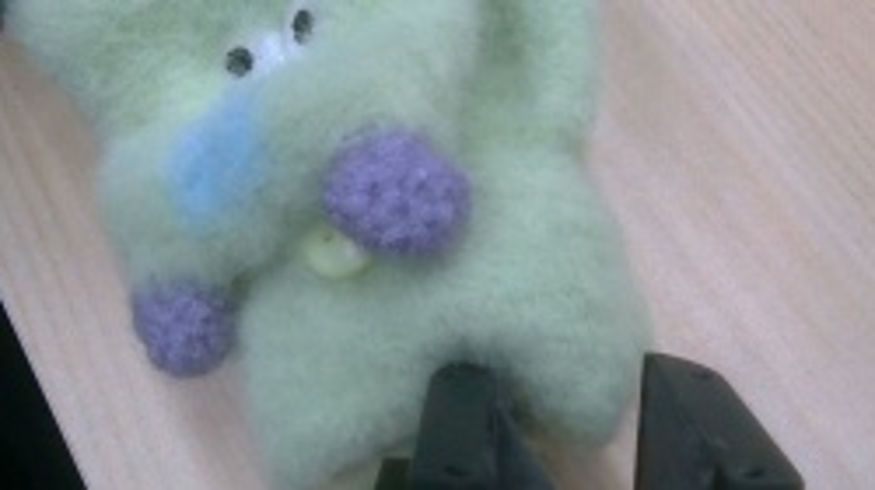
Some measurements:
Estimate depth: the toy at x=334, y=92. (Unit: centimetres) Maybe 11.6 centimetres.
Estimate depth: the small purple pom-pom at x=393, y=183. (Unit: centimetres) Maybe 11.3 centimetres.
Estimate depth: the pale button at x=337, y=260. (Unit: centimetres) Maybe 12.2 centimetres.
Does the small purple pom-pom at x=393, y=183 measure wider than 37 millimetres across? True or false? false
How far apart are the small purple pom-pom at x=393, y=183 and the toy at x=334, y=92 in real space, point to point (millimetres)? ~17 millimetres
